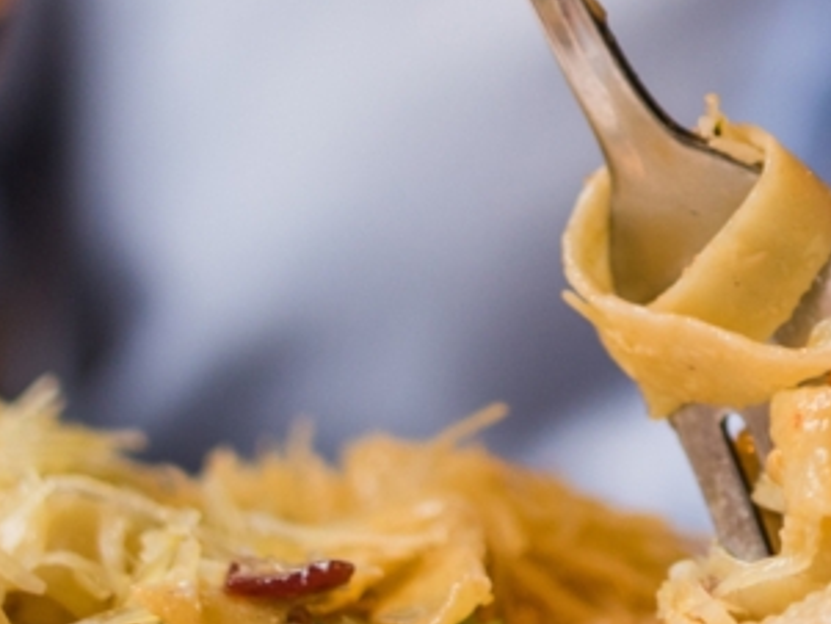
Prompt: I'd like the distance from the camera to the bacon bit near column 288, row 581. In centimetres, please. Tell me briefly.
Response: Looking through the camera, the bacon bit near column 288, row 581 is about 28.8 centimetres away.

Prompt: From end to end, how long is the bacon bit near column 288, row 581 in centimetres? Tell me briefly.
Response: The overall length of the bacon bit near column 288, row 581 works out to 1.5 centimetres.

